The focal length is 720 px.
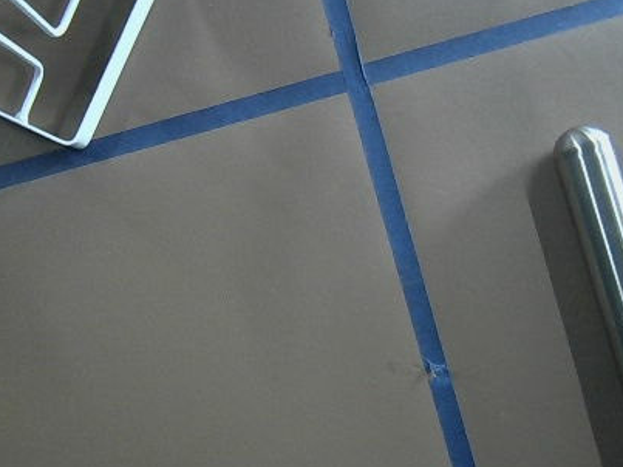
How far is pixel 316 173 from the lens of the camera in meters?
0.316

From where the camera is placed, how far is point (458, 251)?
314 mm

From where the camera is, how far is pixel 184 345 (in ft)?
1.033

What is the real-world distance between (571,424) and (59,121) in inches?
10.22

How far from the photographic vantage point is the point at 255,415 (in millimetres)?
314

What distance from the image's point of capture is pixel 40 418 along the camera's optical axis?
1.034 feet

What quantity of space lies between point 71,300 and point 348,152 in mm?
137

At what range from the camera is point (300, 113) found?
0.316m

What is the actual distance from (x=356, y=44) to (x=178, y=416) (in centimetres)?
18.0

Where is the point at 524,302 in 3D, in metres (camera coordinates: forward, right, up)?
(0.313, 0.094, -0.030)

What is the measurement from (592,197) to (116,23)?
0.707ft

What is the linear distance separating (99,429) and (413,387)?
0.455 feet

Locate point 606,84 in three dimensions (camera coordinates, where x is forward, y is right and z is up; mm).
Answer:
(314, 129, 65)

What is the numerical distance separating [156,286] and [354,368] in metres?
0.094

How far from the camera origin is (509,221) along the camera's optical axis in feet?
1.028

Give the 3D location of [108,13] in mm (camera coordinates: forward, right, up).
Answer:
(316, -87, 95)

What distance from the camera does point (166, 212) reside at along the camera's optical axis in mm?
316

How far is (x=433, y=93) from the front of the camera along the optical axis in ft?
1.034
